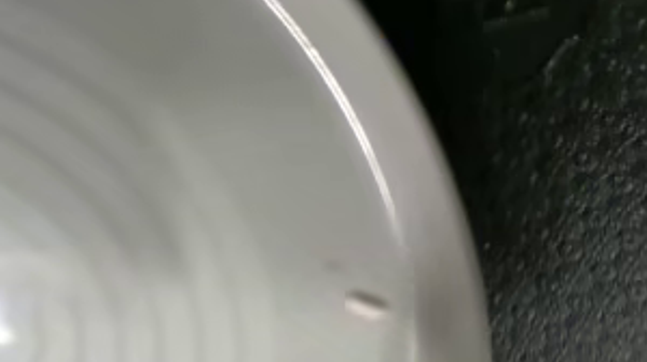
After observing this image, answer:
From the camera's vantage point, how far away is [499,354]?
11.6 centimetres

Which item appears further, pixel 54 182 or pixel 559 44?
pixel 54 182

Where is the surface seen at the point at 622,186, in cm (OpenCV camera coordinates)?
(4.6, 0.1, 10.3)

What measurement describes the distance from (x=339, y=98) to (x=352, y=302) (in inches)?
1.36

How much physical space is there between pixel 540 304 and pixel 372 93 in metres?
0.044

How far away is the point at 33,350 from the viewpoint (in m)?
0.131

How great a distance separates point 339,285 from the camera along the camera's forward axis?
117mm

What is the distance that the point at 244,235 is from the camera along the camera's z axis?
11.7 centimetres

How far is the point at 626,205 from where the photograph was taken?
4.10 inches

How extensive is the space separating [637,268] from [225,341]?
0.232 ft

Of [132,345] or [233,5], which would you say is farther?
[132,345]

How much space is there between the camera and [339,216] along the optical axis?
11.3cm

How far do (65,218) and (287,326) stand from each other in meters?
0.041

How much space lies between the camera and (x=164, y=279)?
123mm

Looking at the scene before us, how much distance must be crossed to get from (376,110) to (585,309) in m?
0.047

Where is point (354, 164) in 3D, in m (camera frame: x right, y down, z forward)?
(0.005, -0.002, 0.110)

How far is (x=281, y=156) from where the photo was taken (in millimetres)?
112

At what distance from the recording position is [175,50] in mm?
110

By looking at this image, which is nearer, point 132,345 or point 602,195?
point 602,195

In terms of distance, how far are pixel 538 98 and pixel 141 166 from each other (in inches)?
2.51

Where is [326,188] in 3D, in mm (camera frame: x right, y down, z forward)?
(1, 1, 112)
